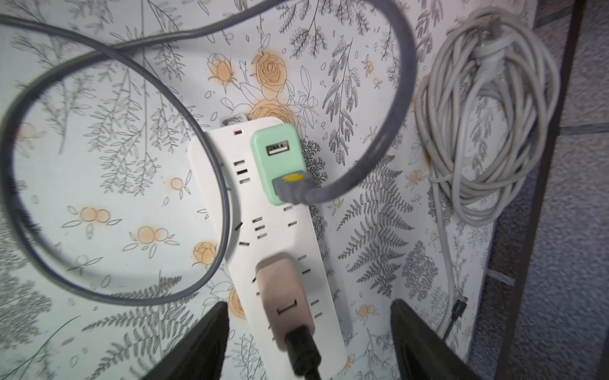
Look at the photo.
sideways offset of the beige plug at (278,279) from fingertips (centimetres; use signs: + is right): -2.0
the white power strip at (271,230) lateral side: left
